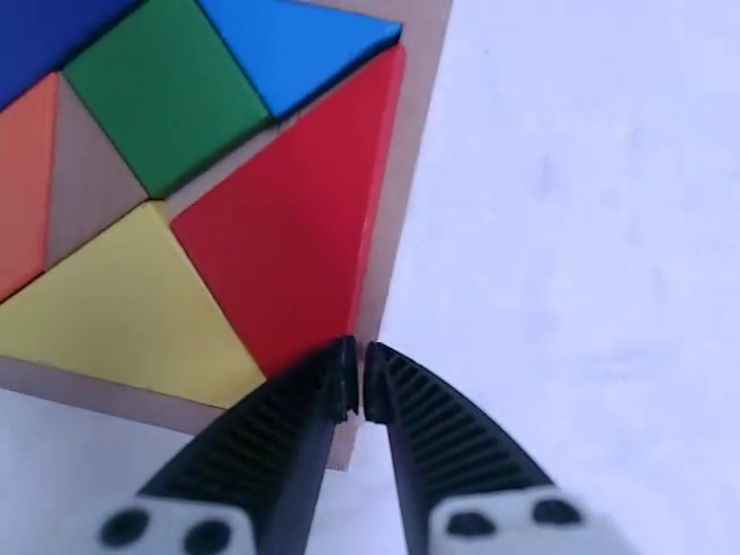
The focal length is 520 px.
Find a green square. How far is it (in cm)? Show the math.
Location: (160, 81)
Opposite edges: (119, 23), (214, 158)
Apparent size = √((214 - 119)² + (158 - 23)²) = 165 px
Actual size ≈ 3.7 cm
Depth = focal length · actual size / apparent size = 520 · 3.7 / 165 = 11.7 cm
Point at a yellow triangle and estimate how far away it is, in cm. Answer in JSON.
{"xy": [124, 312], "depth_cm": 13.7}
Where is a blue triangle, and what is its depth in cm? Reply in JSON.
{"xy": [294, 49], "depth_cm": 11.7}
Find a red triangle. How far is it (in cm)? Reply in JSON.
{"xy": [275, 239], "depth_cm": 12.6}
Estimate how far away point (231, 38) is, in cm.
11.8
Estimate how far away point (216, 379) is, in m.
0.139
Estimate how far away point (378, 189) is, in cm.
12.2
